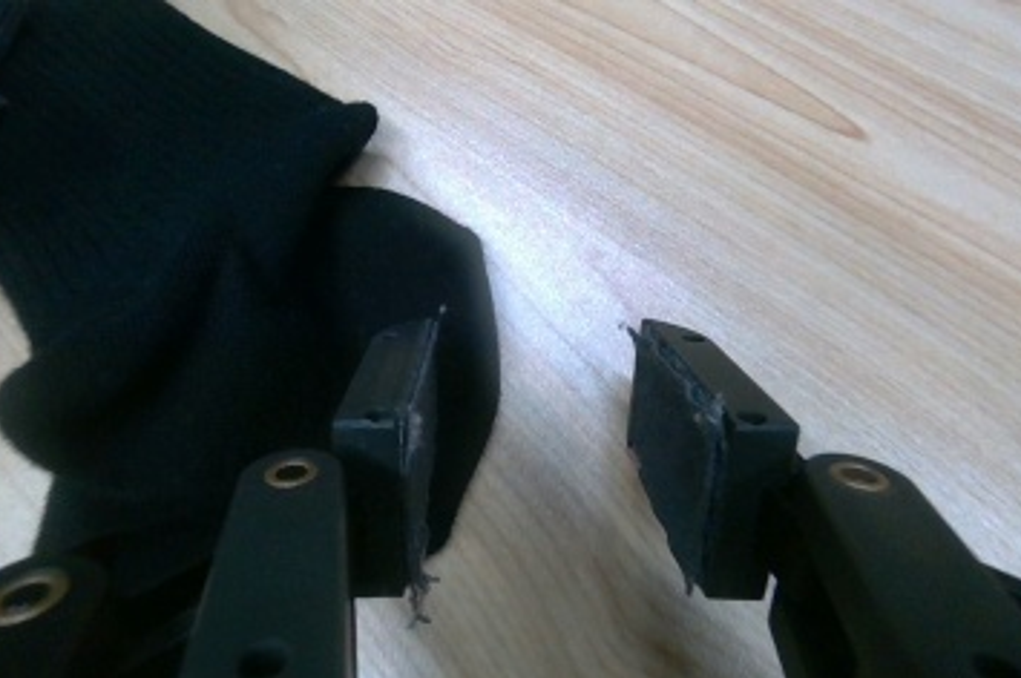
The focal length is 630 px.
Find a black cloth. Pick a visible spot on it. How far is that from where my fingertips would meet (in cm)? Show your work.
Where the fingertips would meet: pixel (523, 380), depth: about 11.2 cm
Black cloth: pixel (205, 277), depth: about 10.4 cm
Forward = object depth - fingertip depth = 10.4 - 11.2 = -0.8 cm
Right of the fingertips: about -5.4 cm
Down from the fingertips: about -1.8 cm
Straight-line distance = sqrt(forward^2 + right^2 + down^2) = sqrt((-0.8)^2 + (-5.4)^2 + (-1.8)^2) = 5.7 cm
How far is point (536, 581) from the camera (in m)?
0.104
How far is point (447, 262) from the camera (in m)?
0.108
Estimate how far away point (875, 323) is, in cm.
11.5
